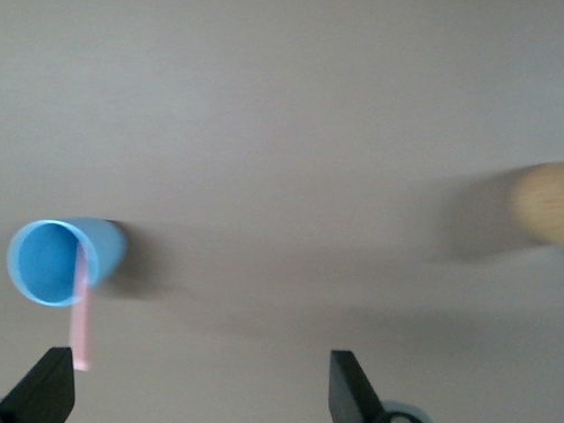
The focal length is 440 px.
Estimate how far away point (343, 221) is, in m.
0.460
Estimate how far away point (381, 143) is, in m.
0.449
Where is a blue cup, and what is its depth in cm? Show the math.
Location: (43, 249)
Edges: (8, 262), (120, 262)
Size in the image = 120 - 8 = 112 px
Real size: about 10.7 cm
Depth = focal length * real size / size in the image = 440 * 10.7 / 112 = 42.0 cm
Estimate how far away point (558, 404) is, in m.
0.446
